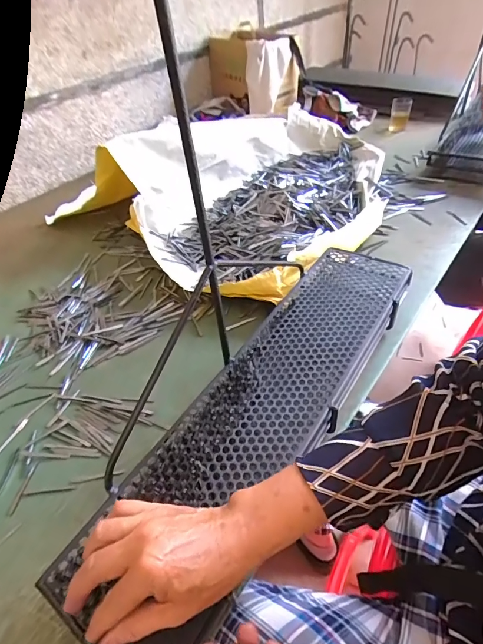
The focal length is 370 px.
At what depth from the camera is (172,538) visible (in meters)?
0.27

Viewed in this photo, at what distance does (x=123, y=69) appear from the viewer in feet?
3.91

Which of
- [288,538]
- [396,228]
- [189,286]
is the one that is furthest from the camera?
[396,228]

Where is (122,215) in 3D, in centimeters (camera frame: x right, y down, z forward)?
(-31.7, -28.4, 99.0)

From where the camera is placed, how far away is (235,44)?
1376mm

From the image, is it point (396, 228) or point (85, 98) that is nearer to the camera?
point (396, 228)

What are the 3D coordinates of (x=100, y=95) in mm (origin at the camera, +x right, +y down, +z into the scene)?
(-453, -728, 1191)

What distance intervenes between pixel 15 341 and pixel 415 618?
70.2 centimetres

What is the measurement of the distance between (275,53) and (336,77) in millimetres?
455

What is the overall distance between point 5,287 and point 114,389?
412 millimetres

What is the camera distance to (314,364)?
483 mm

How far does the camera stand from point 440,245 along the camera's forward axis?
76.6cm

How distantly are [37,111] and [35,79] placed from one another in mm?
79

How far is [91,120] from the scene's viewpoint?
1189 mm

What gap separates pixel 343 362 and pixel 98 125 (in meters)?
1.18

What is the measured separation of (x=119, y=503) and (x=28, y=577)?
0.20 metres

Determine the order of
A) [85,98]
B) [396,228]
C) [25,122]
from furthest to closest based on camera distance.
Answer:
[85,98] > [25,122] > [396,228]

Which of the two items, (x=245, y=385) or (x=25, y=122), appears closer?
(x=245, y=385)

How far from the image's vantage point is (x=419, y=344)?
1.39m

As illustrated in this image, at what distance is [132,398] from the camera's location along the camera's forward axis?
0.56 metres

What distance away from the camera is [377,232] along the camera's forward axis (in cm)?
81.6

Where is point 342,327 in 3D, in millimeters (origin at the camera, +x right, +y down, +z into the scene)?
(142, 8, 523)

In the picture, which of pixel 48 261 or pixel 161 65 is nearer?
pixel 48 261
